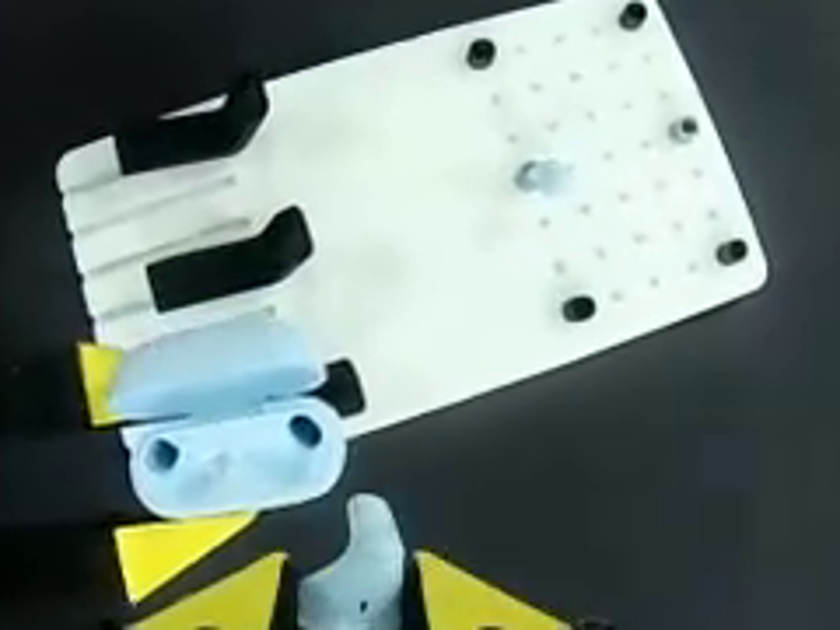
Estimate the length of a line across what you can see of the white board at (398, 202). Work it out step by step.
Actual size ≈ 15.7 cm
Opposite edges: (351, 59), (464, 397)
Size in the image = √((464 - 351)² + (397 - 59)²) = 356 px
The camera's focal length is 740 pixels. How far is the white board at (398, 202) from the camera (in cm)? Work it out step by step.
Depth = focal length · actual size / size in the image = 740 · 15.7 / 356 = 32.6 cm
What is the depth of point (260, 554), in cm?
29.8
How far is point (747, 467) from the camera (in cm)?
30.4
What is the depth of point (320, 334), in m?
0.31
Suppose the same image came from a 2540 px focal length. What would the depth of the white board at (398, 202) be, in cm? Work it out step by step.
Depth = focal length · actual size / size in the image = 2540 · 15.7 / 356 = 112.0 cm
